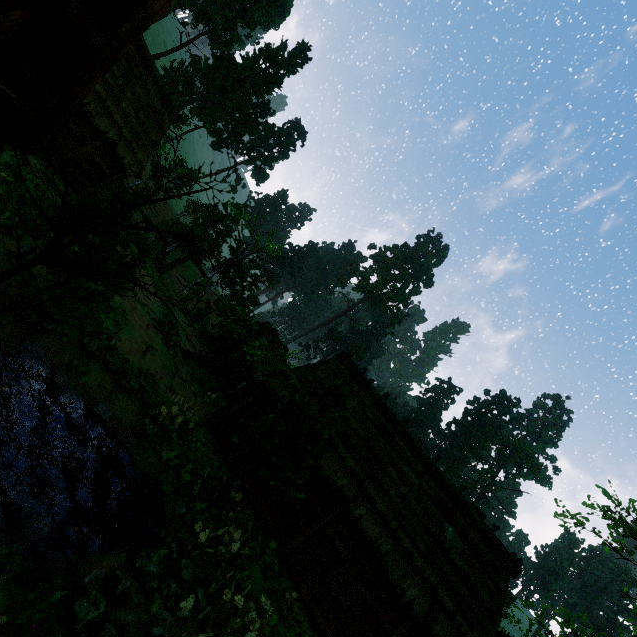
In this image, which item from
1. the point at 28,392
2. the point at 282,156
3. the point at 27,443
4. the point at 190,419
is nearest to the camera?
the point at 27,443

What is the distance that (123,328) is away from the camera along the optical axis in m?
13.0

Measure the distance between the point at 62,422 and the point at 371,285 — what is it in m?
66.7

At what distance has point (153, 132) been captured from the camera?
2001cm

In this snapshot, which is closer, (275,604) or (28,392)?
(28,392)

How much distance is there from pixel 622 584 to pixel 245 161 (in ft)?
409

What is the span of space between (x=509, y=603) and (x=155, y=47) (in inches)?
5172

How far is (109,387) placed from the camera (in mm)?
10028

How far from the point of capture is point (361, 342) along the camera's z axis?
244ft

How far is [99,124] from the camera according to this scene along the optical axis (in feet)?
54.5

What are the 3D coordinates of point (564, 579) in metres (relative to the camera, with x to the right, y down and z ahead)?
(52.80, 55.87, 68.53)

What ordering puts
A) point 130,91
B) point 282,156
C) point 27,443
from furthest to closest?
point 282,156 → point 130,91 → point 27,443

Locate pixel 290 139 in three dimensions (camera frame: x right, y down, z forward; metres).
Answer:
(-5.51, -35.82, 63.96)

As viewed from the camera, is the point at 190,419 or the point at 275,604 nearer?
the point at 275,604

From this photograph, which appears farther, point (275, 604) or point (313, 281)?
point (313, 281)

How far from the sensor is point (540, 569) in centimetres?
7278

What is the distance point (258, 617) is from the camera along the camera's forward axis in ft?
27.7

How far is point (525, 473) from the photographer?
6624 centimetres

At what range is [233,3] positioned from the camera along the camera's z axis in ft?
151

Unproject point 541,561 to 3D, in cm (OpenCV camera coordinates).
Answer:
(5106, 5547, 7309)

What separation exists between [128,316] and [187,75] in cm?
5117

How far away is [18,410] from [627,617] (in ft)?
379

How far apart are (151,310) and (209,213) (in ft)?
112
